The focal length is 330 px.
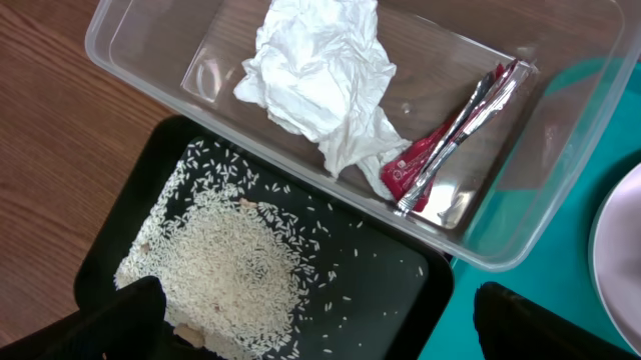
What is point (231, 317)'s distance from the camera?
0.958 ft

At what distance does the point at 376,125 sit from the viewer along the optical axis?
0.838ft

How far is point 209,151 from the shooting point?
1.010ft

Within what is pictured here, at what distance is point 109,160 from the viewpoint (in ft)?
1.065

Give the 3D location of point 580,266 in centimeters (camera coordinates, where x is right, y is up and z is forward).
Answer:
(20.8, -6.9, 25.9)

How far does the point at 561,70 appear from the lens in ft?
0.881

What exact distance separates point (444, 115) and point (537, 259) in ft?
0.464

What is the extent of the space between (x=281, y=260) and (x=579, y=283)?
245mm

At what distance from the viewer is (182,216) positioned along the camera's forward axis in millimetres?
306

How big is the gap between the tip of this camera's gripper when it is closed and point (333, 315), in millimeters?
205

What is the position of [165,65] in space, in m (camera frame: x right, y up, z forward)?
(-0.139, 0.103, 0.288)

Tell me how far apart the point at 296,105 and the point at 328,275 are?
14.9 centimetres

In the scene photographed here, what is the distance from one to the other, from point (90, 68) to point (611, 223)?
0.492 metres

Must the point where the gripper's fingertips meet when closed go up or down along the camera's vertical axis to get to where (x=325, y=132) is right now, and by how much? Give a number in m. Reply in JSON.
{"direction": "up", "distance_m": 0.074}

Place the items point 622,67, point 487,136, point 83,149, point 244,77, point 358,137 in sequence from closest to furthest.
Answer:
point 622,67
point 358,137
point 487,136
point 244,77
point 83,149

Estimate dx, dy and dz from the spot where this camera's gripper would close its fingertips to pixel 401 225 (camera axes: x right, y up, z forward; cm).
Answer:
(4.8, 0.8, 9.7)

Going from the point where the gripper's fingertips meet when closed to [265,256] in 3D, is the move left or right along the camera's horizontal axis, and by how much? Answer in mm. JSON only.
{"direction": "left", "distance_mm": 49}

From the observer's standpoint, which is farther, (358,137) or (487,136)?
(487,136)

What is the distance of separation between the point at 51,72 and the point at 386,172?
364 mm

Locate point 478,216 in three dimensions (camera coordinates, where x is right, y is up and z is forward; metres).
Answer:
(0.130, -0.029, 0.269)

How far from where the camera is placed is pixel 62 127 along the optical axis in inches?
13.17

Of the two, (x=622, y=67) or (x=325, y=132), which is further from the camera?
(x=325, y=132)

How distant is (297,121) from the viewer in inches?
10.92

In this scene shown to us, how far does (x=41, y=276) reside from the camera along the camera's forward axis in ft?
1.069

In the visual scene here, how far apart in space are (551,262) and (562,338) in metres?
0.245

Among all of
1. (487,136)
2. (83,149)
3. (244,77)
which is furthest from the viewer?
(83,149)

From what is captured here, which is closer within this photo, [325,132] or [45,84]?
[325,132]
